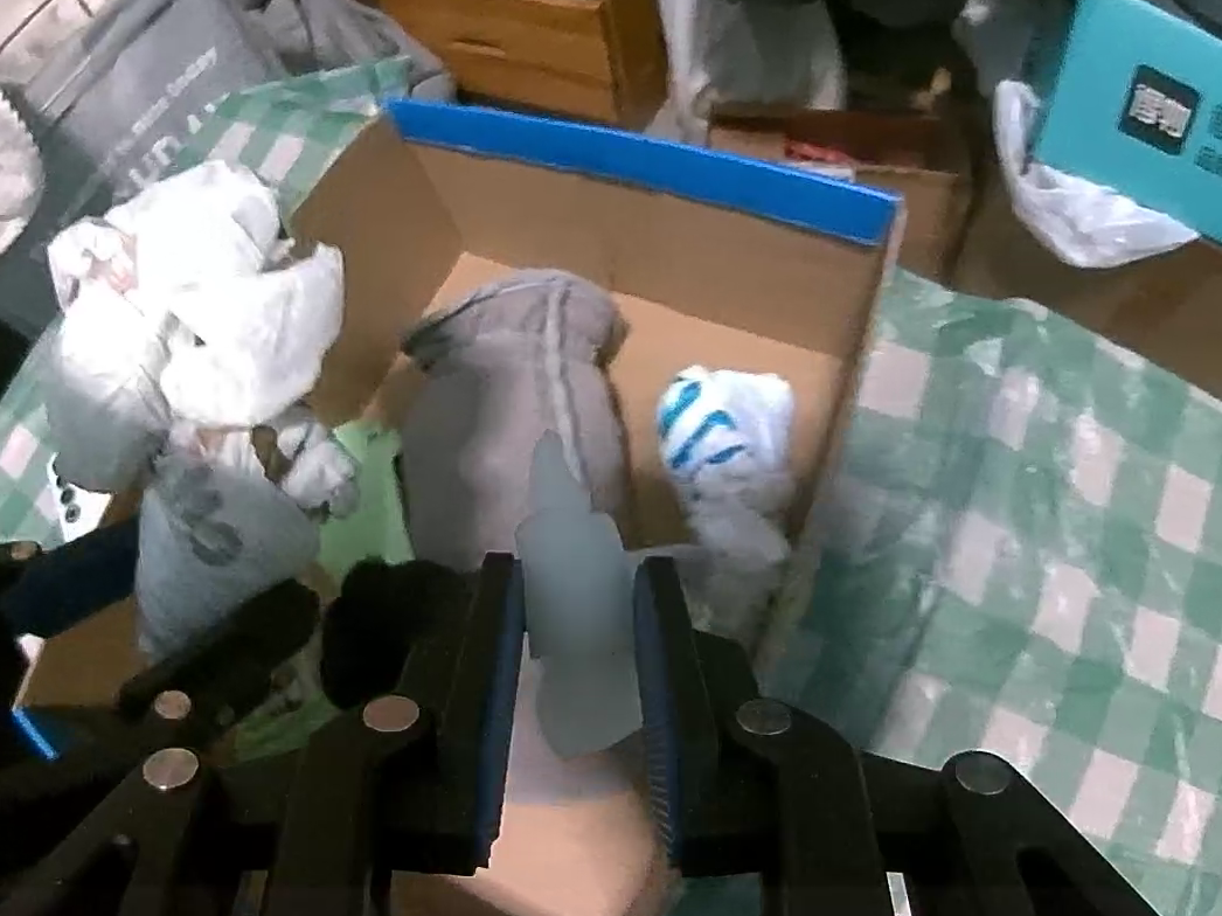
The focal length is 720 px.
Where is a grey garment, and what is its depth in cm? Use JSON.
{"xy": [513, 358], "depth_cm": 28.4}
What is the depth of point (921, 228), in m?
0.64
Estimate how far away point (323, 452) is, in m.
0.15
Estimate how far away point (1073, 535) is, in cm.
25.2
